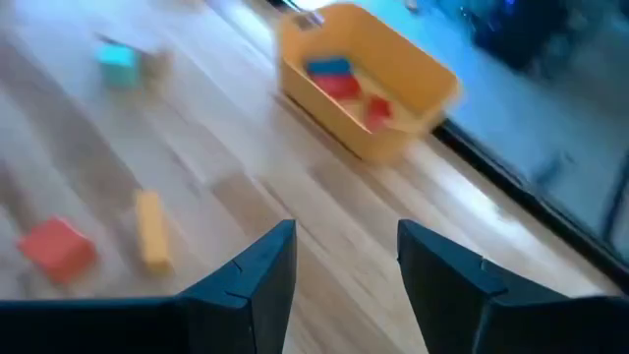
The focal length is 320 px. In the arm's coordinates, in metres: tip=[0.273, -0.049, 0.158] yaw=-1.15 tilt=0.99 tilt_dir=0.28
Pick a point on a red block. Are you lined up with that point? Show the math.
Red block: pixel (57, 249)
Spot straight below the gripper: (286, 327)
Gap right in the picture ≈ -0.162 m
Gap up in the picture ≈ 0.036 m
Picture right, in the arm's axes = (cos(yaw), sin(yaw)) = (cos(-1.15), sin(-1.15)) = (0.408, -0.913)
Picture up, in the arm's axes = (-sin(yaw), cos(yaw)) = (0.913, 0.408)
Move = gap right * picture right + gap up * picture up = -0.162 * (0.408, -0.913) + 0.036 * (0.913, 0.408) = (-0.033, 0.163) m
New position = tip + move = (0.273, -0.049) + (-0.033, 0.163) = (0.240, 0.114) m
Distance to move = sqrt((-0.033)^2 + 0.163^2) = 0.166 m
Lined up (within 0.02 m)? 0.166 >= 0.02, so no
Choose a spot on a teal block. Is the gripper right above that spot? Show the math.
Teal block: pixel (119, 59)
Spot straight below the gripper: (286, 327)
Gap right in the picture ≈ -0.191 m
Gap up in the picture ≈ 0.238 m
Picture right, in the arm's axes = (cos(yaw), sin(yaw)) = (cos(-1.15), sin(-1.15)) = (0.408, -0.913)
Picture up, in the arm's axes = (-sin(yaw), cos(yaw)) = (0.913, 0.408)
Move = gap right * picture right + gap up * picture up = -0.191 * (0.408, -0.913) + 0.238 * (0.913, 0.408) = (0.139, 0.271) m
New position = tip + move = (0.273, -0.049) + (0.139, 0.271) = (0.412, 0.222) m
Distance to move = sqrt(0.139^2 + 0.271^2) = 0.305 m
Lined up (within 0.02 m)? 0.305 >= 0.02, so no
